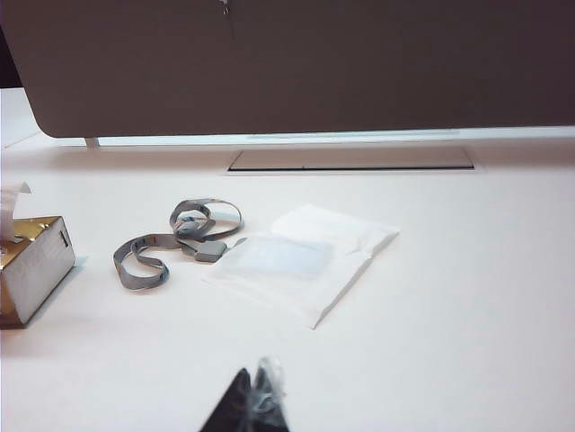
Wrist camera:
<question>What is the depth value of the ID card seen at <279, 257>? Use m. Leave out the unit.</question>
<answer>0.416</answer>
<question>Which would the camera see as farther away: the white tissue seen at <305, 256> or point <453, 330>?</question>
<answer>white tissue seen at <305, 256></answer>
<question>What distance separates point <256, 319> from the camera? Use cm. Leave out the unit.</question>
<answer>34.1</answer>
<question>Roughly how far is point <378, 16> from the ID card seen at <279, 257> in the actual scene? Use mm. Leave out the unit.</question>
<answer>425</answer>
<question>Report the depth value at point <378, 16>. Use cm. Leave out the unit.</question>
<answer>62.2</answer>
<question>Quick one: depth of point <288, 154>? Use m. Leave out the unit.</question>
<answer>0.704</answer>
